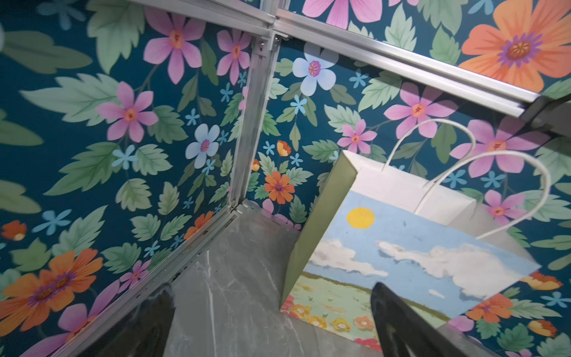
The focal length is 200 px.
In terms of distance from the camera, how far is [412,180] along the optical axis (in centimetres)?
30.3

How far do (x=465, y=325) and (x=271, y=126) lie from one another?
60.9 cm

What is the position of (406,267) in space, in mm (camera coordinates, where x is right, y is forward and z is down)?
(170, 255, 103)

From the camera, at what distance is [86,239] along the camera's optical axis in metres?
0.265

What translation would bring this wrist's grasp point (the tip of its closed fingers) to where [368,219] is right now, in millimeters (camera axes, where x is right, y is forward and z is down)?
(111, 138, -9)

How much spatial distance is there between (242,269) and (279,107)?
13.13 inches

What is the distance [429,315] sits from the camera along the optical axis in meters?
0.285

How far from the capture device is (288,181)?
1.674ft

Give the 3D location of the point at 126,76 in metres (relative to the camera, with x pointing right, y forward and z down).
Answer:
(-0.163, 0.221, -0.109)

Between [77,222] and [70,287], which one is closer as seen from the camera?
[77,222]

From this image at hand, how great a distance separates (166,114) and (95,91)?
0.090 m

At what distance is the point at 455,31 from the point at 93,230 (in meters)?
0.561

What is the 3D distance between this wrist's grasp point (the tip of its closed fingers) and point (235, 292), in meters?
0.321

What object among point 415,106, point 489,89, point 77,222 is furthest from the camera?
point 415,106

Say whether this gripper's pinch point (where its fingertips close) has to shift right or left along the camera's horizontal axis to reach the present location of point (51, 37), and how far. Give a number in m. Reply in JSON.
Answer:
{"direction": "left", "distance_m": 0.178}

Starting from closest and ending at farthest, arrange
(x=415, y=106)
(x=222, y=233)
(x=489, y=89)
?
1. (x=489, y=89)
2. (x=415, y=106)
3. (x=222, y=233)

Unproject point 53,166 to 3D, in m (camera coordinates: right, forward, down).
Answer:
(-0.221, 0.199, -0.013)

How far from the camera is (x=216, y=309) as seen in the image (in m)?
0.344

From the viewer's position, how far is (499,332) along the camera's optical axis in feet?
1.376

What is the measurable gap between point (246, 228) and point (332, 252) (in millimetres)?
267

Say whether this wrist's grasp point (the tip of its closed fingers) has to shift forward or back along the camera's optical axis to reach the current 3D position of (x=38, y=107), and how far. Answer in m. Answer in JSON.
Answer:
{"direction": "forward", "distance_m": 0.077}

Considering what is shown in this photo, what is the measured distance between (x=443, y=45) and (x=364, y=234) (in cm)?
28.7

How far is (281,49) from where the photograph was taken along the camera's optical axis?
1.301 ft

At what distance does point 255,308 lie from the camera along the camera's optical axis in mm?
361

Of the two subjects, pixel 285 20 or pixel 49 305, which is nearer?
pixel 49 305

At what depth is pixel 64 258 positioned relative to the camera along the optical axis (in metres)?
0.249

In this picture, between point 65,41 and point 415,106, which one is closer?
point 65,41
